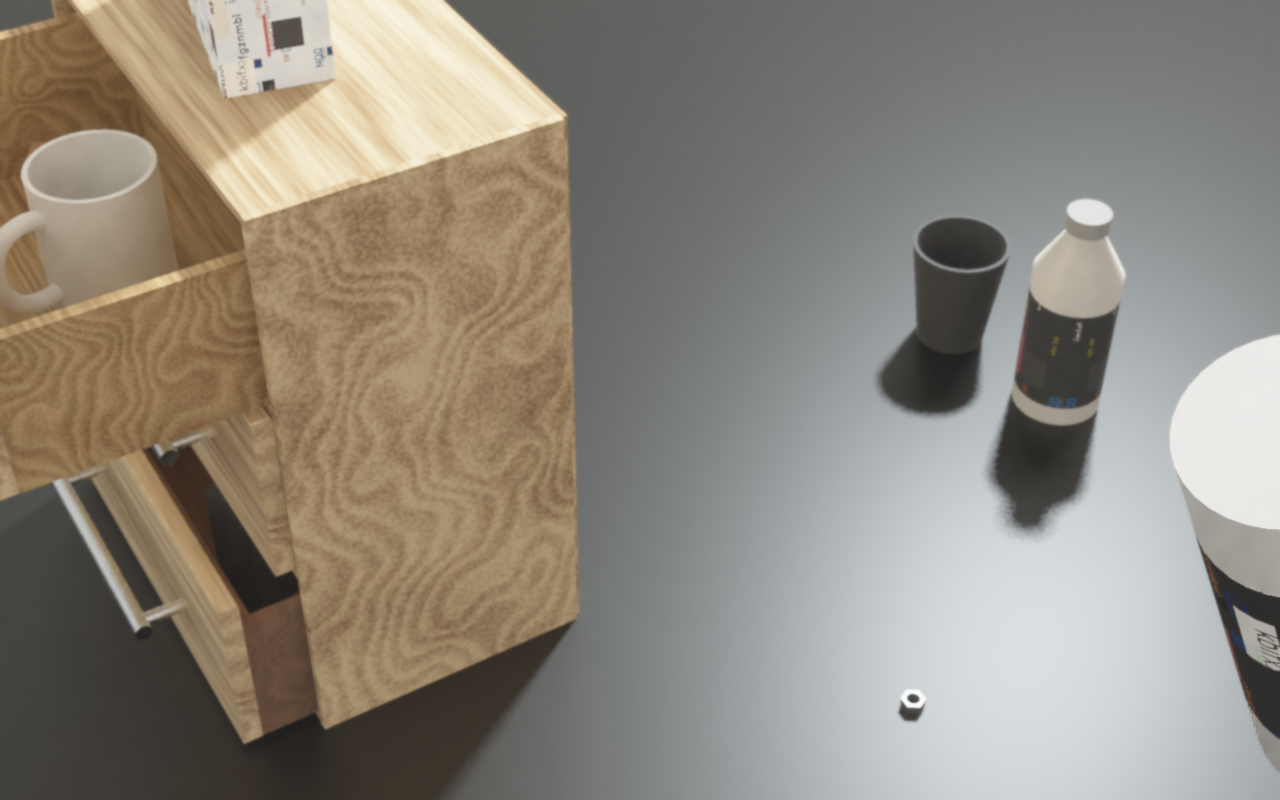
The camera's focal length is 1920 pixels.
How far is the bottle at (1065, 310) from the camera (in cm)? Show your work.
Actual size: about 6.1 cm
Edges: (1026, 304), (1116, 319)
Apparent size = sqrt((1116 - 1026)^2 + (319 - 304)^2) = 91 px
Distance = focal length * actual size / apparent size = 1920 * 6.1 / 91 = 128.7 cm
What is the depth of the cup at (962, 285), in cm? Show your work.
Actual size: about 10.2 cm
Edges: (962, 215), (962, 352)
Apparent size = 352 - 215 = 137 px
Distance = focal length * actual size / apparent size = 1920 * 10.2 / 137 = 142.9 cm
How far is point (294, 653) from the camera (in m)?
1.12
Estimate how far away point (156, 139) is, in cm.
116.3
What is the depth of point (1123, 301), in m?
1.48
